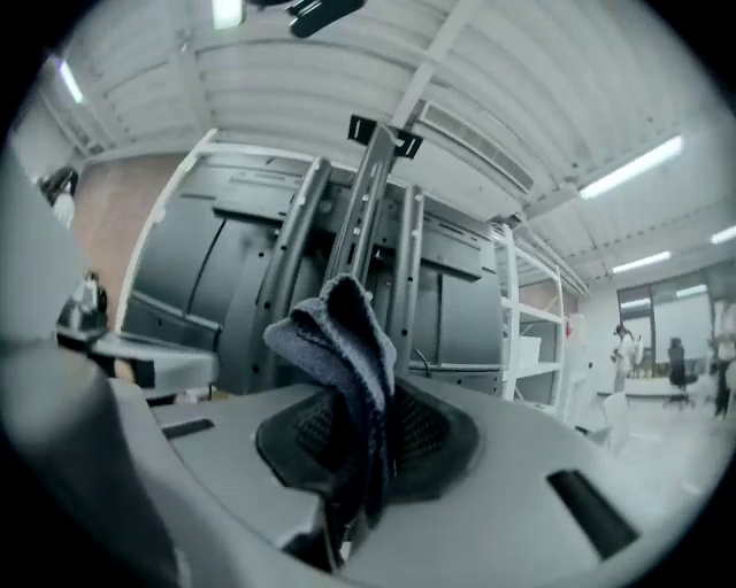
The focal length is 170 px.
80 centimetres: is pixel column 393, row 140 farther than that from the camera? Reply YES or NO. NO
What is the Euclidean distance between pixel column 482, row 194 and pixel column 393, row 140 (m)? 1.455
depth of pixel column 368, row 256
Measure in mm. 336
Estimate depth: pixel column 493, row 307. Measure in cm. 50.0
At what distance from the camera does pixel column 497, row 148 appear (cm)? 98.0
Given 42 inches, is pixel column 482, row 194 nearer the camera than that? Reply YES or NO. NO
